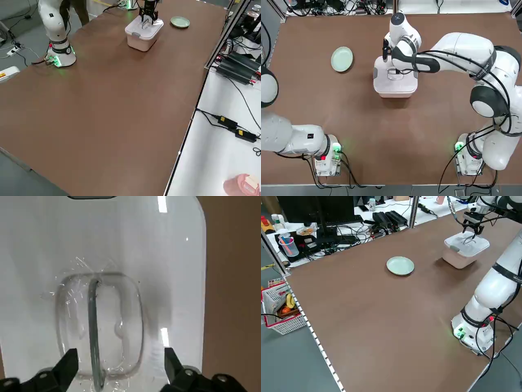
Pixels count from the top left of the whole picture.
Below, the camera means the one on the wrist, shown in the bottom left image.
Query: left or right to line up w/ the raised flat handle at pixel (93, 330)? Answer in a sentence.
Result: In this image, the raised flat handle at pixel (93, 330) sits on the gripper's left.
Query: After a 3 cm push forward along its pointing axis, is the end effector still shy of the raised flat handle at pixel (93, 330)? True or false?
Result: false
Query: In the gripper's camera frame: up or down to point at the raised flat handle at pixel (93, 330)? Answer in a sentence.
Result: For pointing at the raised flat handle at pixel (93, 330), the required shift in the wrist image is up.
